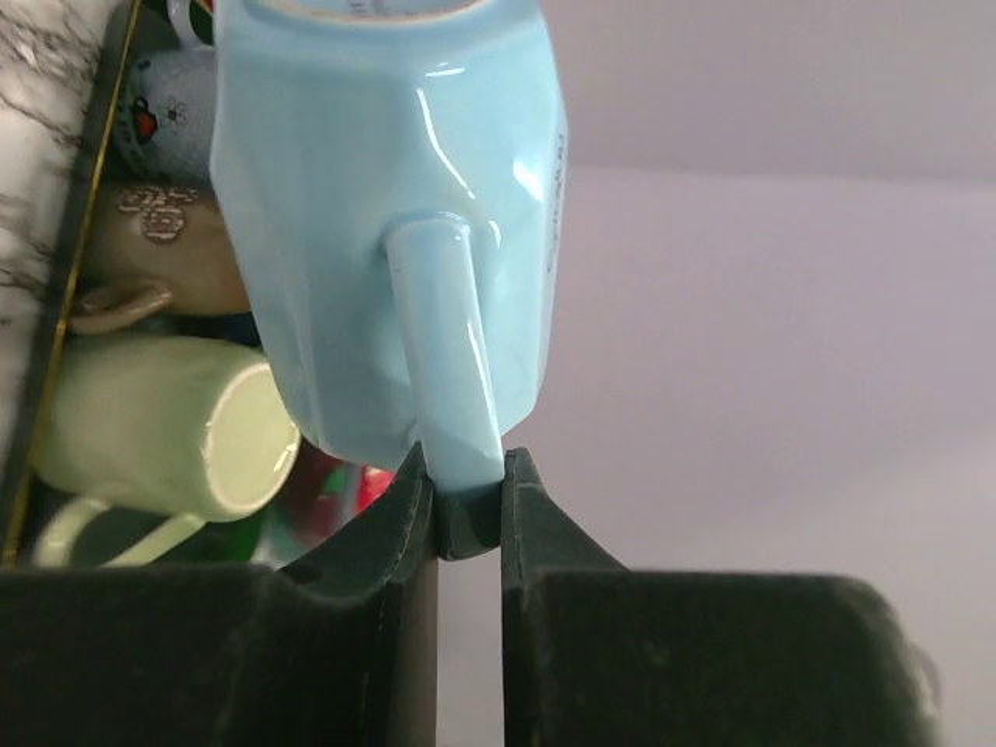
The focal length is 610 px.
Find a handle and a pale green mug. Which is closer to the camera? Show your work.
Handle: pixel (430, 260), depth ≈ 10.8 cm
Pale green mug: pixel (171, 427), depth ≈ 25.4 cm
Compare the depths: 10.8 < 25.4
Answer: handle
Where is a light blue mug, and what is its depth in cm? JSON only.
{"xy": [389, 151], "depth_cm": 10.1}
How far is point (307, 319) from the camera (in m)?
0.13
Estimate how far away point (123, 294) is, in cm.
27.1
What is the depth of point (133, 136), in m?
0.29
